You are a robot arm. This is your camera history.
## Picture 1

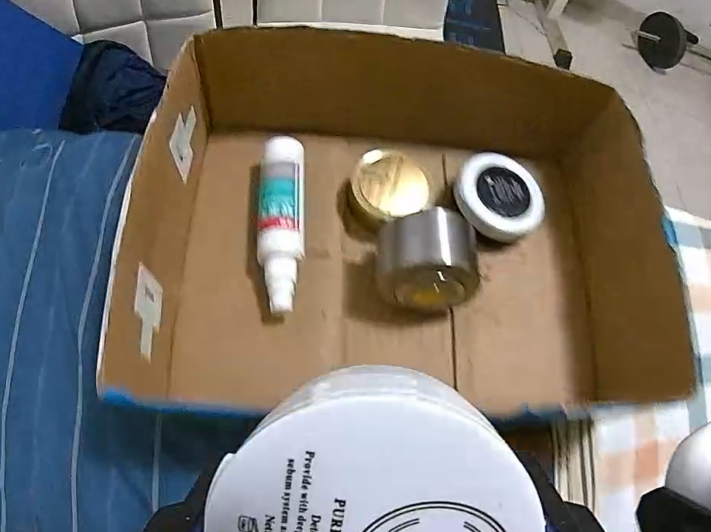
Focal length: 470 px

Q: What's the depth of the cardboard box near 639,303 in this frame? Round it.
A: 31 cm
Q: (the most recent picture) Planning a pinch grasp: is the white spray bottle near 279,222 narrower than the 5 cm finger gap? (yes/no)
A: Yes
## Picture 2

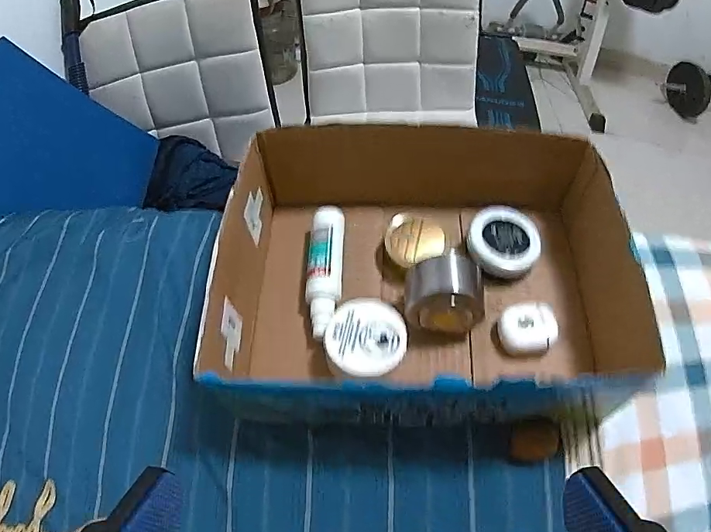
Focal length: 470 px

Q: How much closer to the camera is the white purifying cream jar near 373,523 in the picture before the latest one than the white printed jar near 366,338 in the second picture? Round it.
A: 31 cm
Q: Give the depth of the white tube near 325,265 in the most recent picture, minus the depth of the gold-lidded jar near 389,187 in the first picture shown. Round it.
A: 9 cm
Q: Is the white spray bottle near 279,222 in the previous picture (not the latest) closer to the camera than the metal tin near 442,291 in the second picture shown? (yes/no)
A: Yes
